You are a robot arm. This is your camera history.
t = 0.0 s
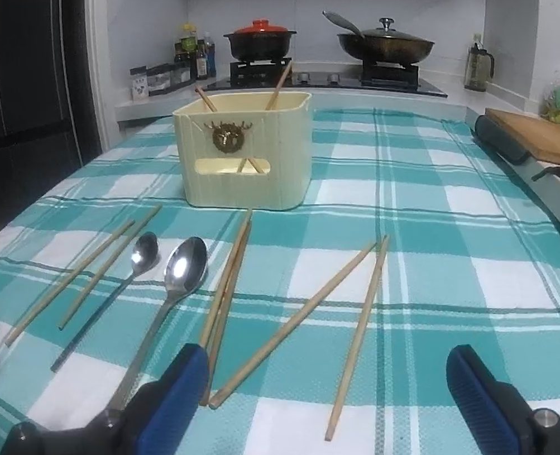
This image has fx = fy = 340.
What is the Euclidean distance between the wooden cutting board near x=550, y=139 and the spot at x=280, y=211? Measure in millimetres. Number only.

498

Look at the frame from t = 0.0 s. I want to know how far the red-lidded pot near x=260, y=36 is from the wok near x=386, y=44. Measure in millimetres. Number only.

400

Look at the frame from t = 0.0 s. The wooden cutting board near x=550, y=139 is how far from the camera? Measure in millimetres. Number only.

457

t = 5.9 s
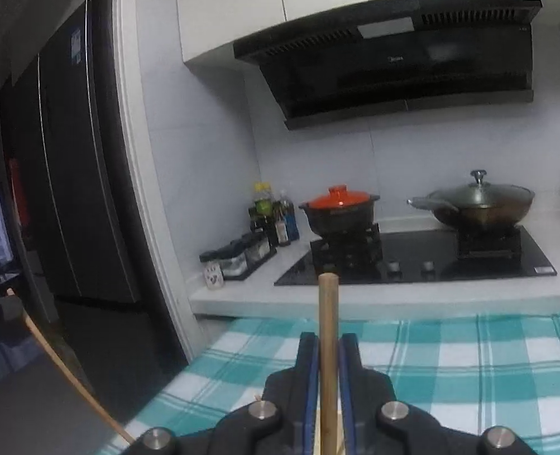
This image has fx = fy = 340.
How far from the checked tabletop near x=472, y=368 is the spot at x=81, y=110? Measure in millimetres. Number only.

1255

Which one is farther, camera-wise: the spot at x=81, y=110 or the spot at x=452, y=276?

spot at x=81, y=110

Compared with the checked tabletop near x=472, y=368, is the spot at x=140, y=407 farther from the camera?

yep

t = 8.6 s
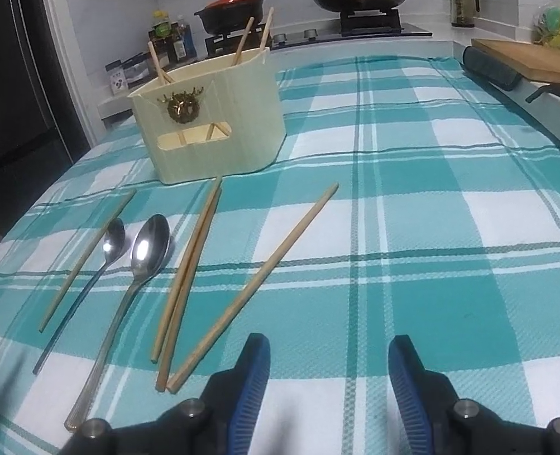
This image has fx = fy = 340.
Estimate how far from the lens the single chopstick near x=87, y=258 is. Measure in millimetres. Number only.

333

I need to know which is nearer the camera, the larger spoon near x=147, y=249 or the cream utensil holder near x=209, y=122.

larger spoon

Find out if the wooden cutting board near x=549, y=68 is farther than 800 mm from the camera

nope

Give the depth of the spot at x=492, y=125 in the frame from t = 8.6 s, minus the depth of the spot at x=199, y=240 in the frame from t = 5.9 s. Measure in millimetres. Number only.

-682

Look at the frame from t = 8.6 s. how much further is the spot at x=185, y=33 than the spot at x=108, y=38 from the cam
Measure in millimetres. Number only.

285

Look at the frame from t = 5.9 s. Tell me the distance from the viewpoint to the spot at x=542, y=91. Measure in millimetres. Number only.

861

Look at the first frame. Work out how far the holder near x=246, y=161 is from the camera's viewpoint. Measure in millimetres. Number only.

399

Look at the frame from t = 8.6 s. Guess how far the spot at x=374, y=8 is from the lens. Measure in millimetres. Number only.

848

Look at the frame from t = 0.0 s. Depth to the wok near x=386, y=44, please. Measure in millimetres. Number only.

888

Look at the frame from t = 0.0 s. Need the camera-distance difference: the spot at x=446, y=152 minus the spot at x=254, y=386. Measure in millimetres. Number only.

382

